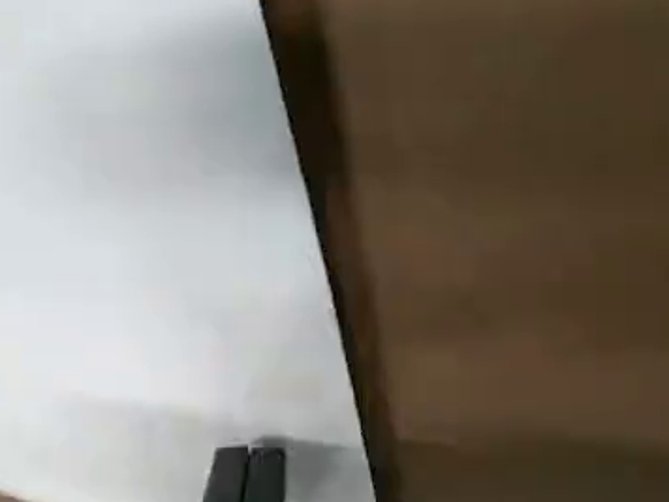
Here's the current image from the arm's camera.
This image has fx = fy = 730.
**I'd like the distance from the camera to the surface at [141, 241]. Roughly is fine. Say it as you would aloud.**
One hundred sixty-nine millimetres.

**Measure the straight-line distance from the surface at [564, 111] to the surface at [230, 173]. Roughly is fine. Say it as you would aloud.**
Sixty-seven millimetres.

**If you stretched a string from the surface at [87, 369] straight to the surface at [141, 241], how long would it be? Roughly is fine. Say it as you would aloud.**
Fifty-six millimetres.

